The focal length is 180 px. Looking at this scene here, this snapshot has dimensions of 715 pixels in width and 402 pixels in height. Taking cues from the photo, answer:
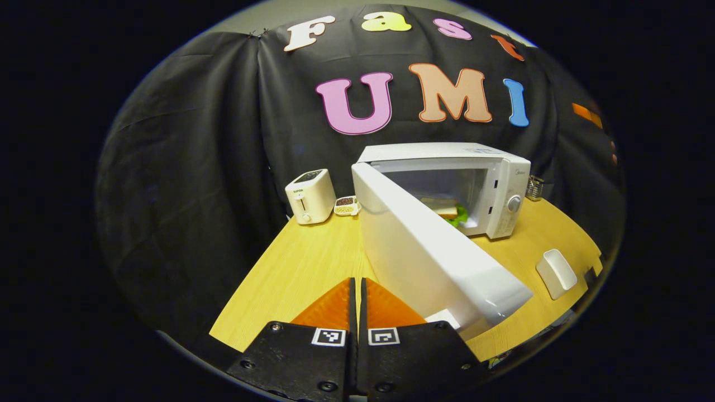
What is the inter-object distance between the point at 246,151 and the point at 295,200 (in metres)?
0.345

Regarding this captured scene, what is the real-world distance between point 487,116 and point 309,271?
92.2cm

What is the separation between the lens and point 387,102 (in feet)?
1.935

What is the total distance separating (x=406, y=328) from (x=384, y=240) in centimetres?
16.9

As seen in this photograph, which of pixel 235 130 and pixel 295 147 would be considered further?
pixel 295 147

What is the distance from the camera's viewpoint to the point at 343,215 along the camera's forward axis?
2.166ft

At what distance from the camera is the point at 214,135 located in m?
0.434

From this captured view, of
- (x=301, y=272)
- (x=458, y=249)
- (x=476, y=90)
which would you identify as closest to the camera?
(x=458, y=249)

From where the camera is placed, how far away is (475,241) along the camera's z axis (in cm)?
40.2

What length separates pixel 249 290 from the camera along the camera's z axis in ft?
1.092

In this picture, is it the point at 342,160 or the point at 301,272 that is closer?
the point at 301,272

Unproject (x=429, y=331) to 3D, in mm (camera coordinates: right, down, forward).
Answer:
(34, 69, 59)

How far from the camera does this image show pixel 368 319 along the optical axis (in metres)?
0.081

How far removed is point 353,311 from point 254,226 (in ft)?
2.403

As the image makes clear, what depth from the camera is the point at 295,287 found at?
1.161 ft

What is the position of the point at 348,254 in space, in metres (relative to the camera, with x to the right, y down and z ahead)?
(-0.022, 0.149, 0.452)

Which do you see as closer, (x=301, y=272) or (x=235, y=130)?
(x=301, y=272)

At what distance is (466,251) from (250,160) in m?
0.792

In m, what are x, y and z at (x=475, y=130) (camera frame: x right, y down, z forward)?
(0.497, -0.355, 0.571)

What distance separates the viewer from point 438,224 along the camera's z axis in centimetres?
14.4

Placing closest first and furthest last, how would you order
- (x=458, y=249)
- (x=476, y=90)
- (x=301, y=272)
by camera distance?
(x=458, y=249) → (x=301, y=272) → (x=476, y=90)

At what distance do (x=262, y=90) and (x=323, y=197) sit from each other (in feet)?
2.202

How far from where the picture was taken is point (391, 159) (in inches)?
13.30
